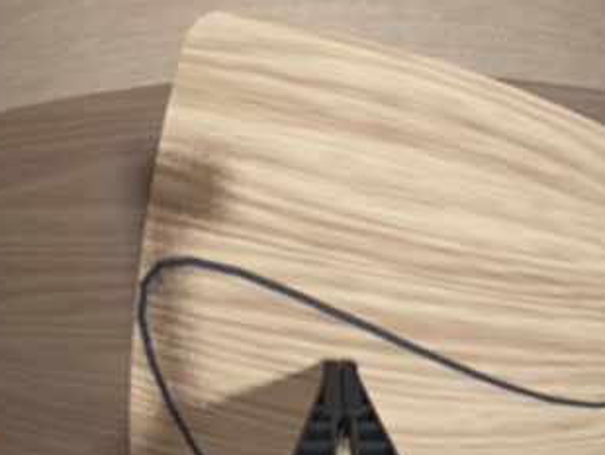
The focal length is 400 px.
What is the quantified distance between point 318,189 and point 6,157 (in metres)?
0.15

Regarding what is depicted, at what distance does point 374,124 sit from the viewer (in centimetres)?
15.2

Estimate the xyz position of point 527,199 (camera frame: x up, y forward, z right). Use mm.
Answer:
(12, 156, 98)

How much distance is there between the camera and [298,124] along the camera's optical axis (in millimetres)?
152

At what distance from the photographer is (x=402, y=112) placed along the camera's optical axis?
151 mm

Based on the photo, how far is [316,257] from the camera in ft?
0.53

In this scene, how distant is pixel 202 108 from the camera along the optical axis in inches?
5.97

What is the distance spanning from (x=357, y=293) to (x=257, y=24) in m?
0.12

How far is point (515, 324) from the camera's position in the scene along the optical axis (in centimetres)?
16.7

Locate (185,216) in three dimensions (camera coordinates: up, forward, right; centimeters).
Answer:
(0.4, 16.0, -4.8)

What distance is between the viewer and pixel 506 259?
161mm

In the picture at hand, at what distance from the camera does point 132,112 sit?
15.3 cm

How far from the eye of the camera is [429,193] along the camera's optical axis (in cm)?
15.6

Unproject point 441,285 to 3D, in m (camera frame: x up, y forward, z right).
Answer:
(-0.025, 0.163, 0.059)
